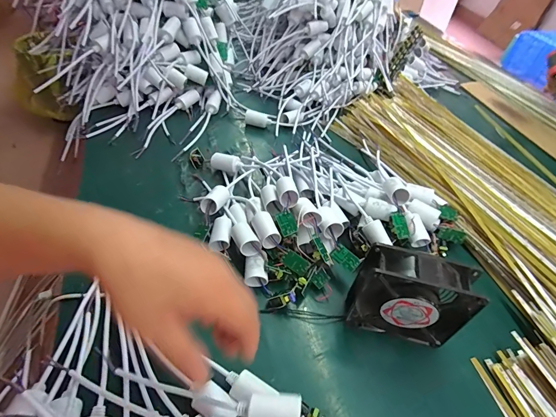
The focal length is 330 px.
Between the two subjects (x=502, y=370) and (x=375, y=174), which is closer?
(x=502, y=370)

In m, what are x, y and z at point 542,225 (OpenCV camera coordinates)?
(0.410, 0.027, 0.502)

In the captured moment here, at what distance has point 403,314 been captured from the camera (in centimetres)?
36.7

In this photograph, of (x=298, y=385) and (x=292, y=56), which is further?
(x=292, y=56)

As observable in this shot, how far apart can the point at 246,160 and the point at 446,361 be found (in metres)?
0.418

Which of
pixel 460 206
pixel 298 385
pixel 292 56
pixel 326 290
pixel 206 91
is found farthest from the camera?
pixel 292 56

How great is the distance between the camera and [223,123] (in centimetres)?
70.4

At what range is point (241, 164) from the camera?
564mm

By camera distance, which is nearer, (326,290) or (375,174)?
(326,290)

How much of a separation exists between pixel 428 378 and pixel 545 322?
0.560 feet

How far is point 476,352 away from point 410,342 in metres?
0.080

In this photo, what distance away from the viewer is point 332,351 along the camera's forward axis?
1.276 ft

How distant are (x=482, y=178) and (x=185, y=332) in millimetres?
564

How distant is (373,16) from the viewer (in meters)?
0.778

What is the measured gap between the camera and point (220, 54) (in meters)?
0.751

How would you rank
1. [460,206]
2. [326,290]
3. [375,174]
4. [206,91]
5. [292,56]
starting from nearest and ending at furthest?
1. [326,290]
2. [460,206]
3. [375,174]
4. [206,91]
5. [292,56]

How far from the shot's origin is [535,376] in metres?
0.376

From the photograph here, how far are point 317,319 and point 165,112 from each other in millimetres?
509

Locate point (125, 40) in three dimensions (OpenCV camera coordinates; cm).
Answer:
(-28.7, -31.6, 64.4)

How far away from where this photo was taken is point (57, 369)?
13.19 inches

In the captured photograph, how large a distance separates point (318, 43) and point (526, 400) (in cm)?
75.0

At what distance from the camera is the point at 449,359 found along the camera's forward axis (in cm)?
39.3

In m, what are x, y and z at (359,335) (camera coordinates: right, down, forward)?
(0.101, 0.156, 0.408)
